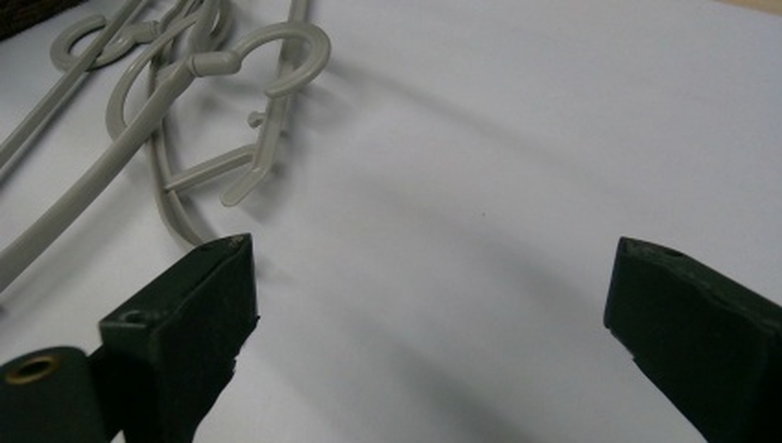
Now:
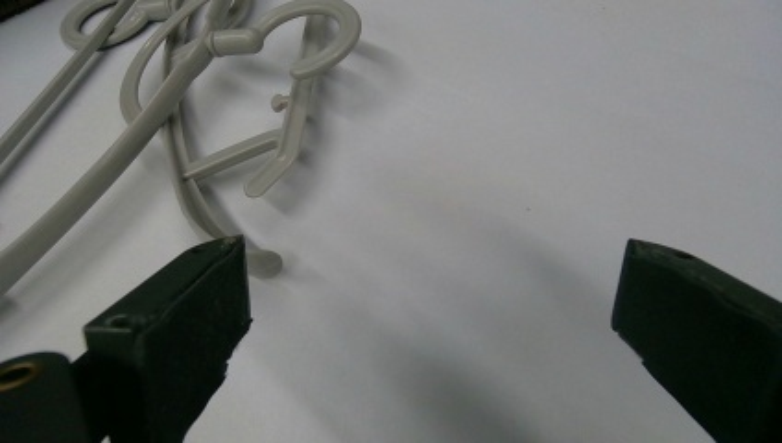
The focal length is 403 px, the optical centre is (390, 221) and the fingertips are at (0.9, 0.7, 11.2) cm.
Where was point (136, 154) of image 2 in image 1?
[121, 167]
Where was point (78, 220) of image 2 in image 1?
[65, 229]
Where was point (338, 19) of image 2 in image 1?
[310, 41]
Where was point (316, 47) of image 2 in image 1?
[291, 66]
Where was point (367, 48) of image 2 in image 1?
[340, 67]
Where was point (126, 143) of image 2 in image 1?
[111, 157]
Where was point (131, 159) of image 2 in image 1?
[117, 172]
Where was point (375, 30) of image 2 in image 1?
[346, 50]
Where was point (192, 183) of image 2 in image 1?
[173, 194]
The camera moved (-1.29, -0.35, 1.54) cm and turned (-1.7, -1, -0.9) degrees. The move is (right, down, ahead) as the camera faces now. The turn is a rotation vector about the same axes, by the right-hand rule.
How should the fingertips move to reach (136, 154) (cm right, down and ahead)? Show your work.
Same point in image 1: (121, 167)
Lens distortion: small
With the camera's turn undone = (121, 167) rotated by (1.7, 1, 0.9) degrees = (131, 151)
Parallax in x = 131 - 136 = -5 px, too small to triangulate
Depth ≈ 19.0 cm
Right of the camera = (x - centre x) × depth / focal length = (136 - 390) × 19.0 / 403 = -12.0 cm
Down from the camera = (y - centre y) × depth / focal length = (154 - 221) × 19.0 / 403 = -3.2 cm
Offset = (right, down, depth) - fingertips = (-12.0, -3.2, 19.0) - (0.9, 0.7, 11.2) = (-12.9, -3.9, 7.8) cm
Would closing now pinch that exact spot? no
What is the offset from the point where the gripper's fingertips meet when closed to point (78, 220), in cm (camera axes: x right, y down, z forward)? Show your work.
Same point in image 1: (65, 229)
Lens distortion: small
With the camera's turn undone = (65, 229) rotated by (1.7, 1, 0.9) degrees = (76, 212)
Parallax in y = 212 - 220 = -8 px, too small to triangulate
Depth ≈ 17.8 cm
Right of the camera ≈ -14.0 cm
Down from the camera ≈ 0.0 cm
Offset = (right, down, depth) - fingertips = (-14.0, 0.0, 17.8) - (0.9, 0.7, 11.2) = (-14.9, -0.7, 6.6) cm
Would closing now pinch that exact spot? no
